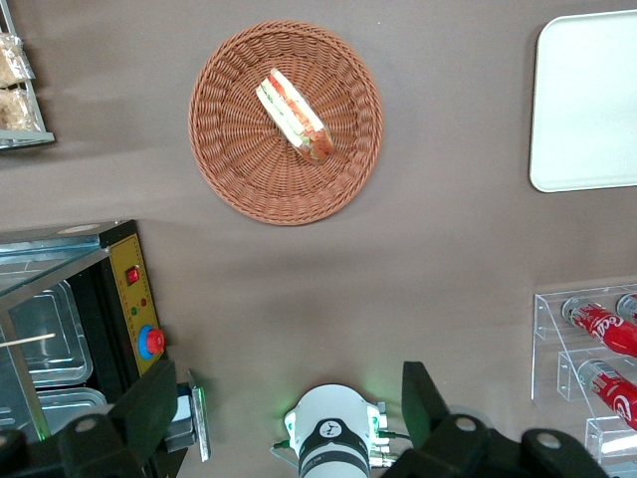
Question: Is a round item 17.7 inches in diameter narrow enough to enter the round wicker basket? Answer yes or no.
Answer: No

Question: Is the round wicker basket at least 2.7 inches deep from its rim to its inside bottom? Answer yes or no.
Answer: No

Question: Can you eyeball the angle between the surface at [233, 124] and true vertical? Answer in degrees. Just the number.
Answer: 88

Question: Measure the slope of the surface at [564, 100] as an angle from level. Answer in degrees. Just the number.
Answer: 0

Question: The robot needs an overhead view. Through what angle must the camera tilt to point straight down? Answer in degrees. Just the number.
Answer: 14

